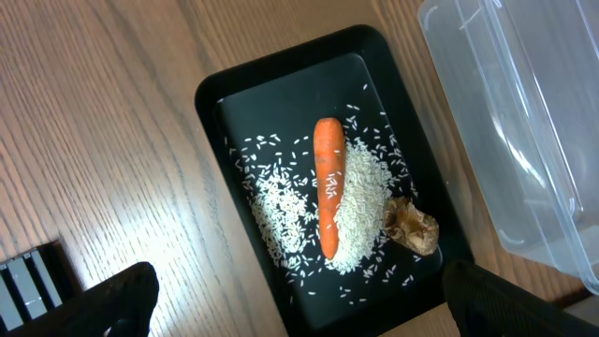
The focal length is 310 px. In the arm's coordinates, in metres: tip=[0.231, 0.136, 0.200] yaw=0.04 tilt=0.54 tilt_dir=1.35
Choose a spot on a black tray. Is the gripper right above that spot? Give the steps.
Black tray: at (296, 87)
Going straight down, the gripper lands at: (268, 215)
Offset right in the picture ≈ 0.025 m
Offset up in the picture ≈ 0.131 m
Picture right, in the arm's axes = (cos(yaw), sin(yaw)) = (cos(0.04), sin(0.04)) = (0.999, 0.040)
Picture up, in the arm's axes = (-sin(yaw), cos(yaw)) = (-0.040, 0.999)
Move = offset right × picture right + offset up × picture up = 0.025 × (0.999, 0.040) + 0.131 × (-0.040, 0.999) = (0.020, 0.132) m
New position = tip + move = (0.231, 0.136) + (0.020, 0.132) = (0.251, 0.268) m
Length of the move = √(0.020² + 0.132²) = 0.134 m
Lined up (within 0.02 m)? 0.134 ≥ 0.02, so no
